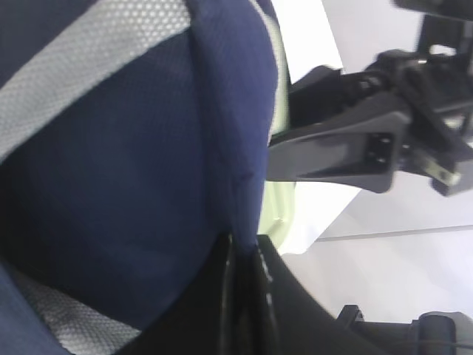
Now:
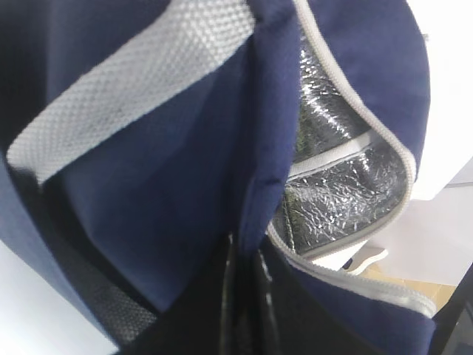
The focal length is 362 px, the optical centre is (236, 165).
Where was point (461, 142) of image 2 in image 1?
[329, 201]
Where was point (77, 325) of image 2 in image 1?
out of view
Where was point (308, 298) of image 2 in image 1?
on the gripper
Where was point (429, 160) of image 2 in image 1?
[301, 217]
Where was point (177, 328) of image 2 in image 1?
on the gripper
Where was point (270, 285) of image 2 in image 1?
on the gripper
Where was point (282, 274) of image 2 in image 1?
on the gripper
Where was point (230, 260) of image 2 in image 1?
on the gripper
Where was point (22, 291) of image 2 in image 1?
out of view
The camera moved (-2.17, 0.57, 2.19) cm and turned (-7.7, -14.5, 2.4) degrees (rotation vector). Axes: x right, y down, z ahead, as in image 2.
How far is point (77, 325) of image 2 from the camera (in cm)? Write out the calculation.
In image 1: out of view, so can't triangulate
Depth ≈ 23.3 cm
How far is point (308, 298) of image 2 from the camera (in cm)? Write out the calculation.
In image 1: it moves with the camera, so can't triangulate
Depth ≈ 8.0 cm
